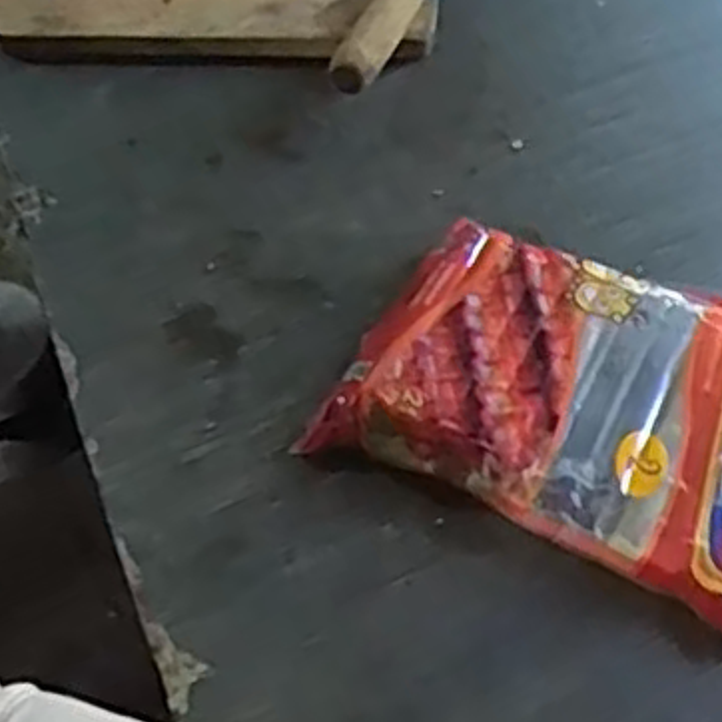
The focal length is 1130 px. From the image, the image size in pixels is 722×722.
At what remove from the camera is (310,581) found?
0.45 meters

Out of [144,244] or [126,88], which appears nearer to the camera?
[144,244]

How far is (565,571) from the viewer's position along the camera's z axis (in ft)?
1.46

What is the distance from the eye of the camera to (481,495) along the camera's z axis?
45.9 cm

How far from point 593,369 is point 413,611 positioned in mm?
121

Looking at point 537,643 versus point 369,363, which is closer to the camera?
point 537,643

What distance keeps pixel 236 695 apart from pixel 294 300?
19.2cm

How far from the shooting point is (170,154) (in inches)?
24.02

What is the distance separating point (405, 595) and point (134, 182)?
28.0cm

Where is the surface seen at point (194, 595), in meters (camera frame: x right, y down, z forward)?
(-0.063, 0.088, 0.449)

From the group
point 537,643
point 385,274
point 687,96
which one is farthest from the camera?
point 687,96

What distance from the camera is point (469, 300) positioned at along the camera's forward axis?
0.50 metres

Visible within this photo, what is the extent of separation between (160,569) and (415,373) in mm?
126

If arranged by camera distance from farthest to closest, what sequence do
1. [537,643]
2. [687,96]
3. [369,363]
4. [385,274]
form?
[687,96]
[385,274]
[369,363]
[537,643]

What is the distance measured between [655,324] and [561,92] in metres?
0.20

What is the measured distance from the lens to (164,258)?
57.0 centimetres

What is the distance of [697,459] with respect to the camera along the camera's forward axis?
1.456 feet

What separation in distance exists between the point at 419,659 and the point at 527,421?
99mm

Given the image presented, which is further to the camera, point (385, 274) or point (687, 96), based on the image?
point (687, 96)

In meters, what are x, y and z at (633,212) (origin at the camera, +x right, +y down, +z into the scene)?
(0.138, -0.075, 0.562)

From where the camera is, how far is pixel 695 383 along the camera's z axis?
46.1cm

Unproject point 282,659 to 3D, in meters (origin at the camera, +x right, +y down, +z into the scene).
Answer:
(-0.028, 0.108, 0.434)

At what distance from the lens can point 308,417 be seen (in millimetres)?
494
